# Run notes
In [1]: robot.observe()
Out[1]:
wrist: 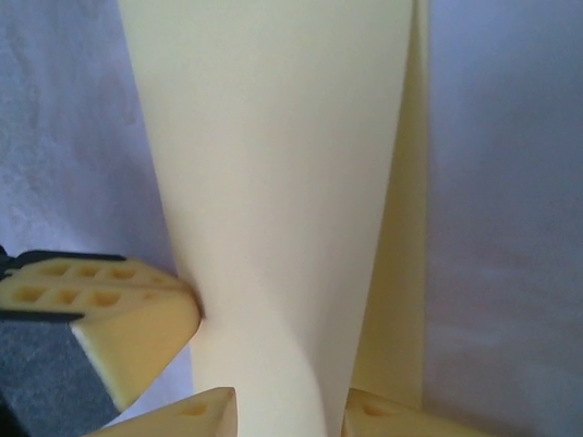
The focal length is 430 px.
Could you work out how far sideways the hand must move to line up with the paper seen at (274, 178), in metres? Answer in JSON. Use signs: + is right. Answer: {"right_m": -0.003}
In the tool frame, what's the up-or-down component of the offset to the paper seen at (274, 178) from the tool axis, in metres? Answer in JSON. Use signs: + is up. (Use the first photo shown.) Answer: {"up_m": 0.041}
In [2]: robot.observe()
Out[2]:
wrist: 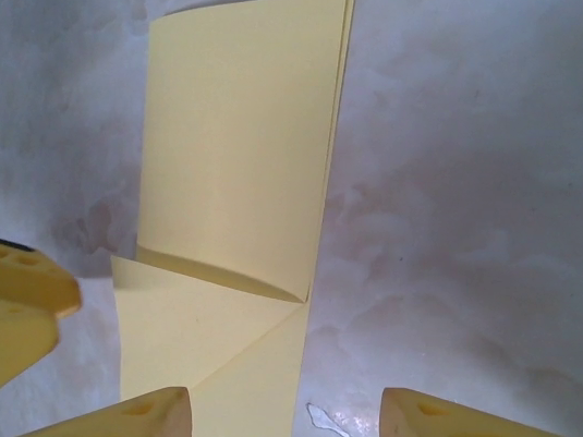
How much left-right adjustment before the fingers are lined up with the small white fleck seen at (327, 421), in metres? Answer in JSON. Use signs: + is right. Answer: {"right_m": 0.014}
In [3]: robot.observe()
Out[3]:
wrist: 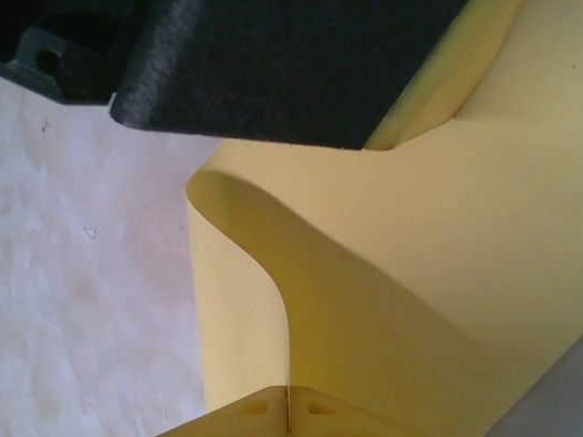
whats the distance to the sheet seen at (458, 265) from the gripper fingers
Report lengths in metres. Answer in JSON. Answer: {"estimate_m": 0.049}
